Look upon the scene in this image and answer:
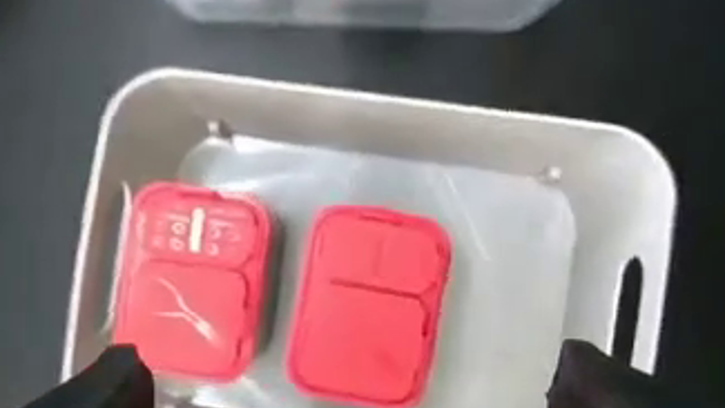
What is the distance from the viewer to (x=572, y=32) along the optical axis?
1.114 feet

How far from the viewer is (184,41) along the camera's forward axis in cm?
33.5

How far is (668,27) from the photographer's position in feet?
1.117

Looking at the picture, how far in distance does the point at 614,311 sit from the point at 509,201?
7.1 cm

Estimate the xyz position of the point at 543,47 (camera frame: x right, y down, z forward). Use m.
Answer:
(0.079, -0.069, 0.339)

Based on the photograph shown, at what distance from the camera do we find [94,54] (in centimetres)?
33.3

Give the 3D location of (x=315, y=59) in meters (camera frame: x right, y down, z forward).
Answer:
(-0.022, -0.066, 0.336)

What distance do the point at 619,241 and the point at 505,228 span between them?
5.7cm

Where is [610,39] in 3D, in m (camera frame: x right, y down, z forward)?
(0.109, -0.073, 0.339)

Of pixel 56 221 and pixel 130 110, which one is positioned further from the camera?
pixel 56 221

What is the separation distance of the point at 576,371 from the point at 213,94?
0.637ft

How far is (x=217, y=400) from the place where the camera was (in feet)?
1.025

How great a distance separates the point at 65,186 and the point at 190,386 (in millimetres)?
110

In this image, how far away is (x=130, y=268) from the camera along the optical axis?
23.7 centimetres

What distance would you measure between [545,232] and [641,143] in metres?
0.084

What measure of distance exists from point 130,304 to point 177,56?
14.2 centimetres

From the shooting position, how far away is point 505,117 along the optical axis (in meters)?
0.251

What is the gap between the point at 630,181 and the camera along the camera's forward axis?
26.7 centimetres

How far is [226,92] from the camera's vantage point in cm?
25.8

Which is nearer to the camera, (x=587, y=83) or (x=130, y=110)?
(x=130, y=110)

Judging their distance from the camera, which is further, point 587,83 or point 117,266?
point 587,83
